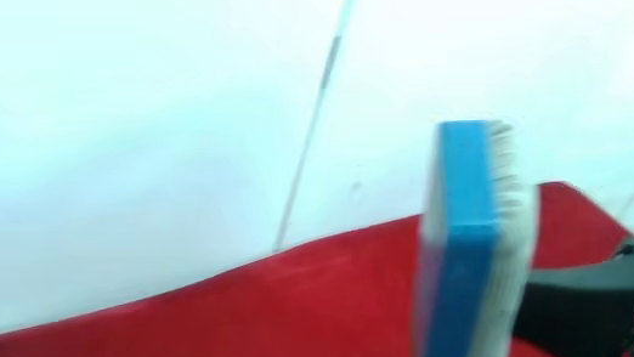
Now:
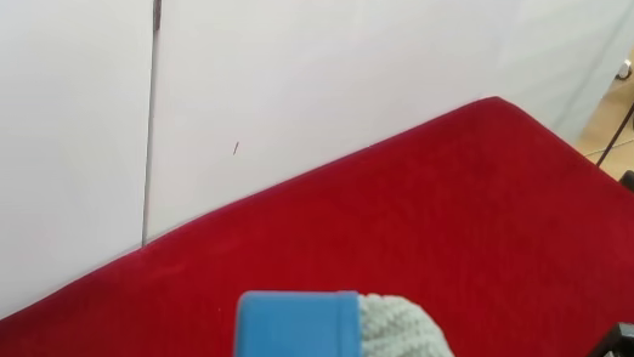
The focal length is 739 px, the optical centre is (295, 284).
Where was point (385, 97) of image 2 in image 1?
hidden
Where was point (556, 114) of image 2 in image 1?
[617, 208]
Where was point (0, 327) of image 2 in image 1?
[176, 292]
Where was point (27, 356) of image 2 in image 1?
[194, 313]
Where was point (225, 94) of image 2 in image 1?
[356, 143]
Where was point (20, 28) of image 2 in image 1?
[240, 76]
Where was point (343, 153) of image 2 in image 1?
hidden
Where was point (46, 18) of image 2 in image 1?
[257, 72]
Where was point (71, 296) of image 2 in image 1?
[225, 279]
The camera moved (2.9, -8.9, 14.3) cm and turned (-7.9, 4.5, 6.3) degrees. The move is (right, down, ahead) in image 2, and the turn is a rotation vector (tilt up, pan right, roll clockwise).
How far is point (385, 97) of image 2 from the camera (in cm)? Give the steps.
Match in image 1: hidden, so can't triangulate
Depth: about 60.1 cm
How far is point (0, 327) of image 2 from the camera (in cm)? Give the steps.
Match in image 1: (176, 292)
Lens distortion: small
Without the rotation = (176, 292) rotated by (7.9, -4.5, -6.3) degrees = (111, 206)
Shift in y = 206 - 327 = -121 px
Pixels from centre = 206 - 284 = -78 px
Depth = (focal length * move down - pixels from centre * move ahead) / shift = (739 * (-8.9) - (-78) * 14.3) / (-121) = (-6577.1 - (-1115.4)) / (-121) = -5461.7 / (-121) = 45.1 cm
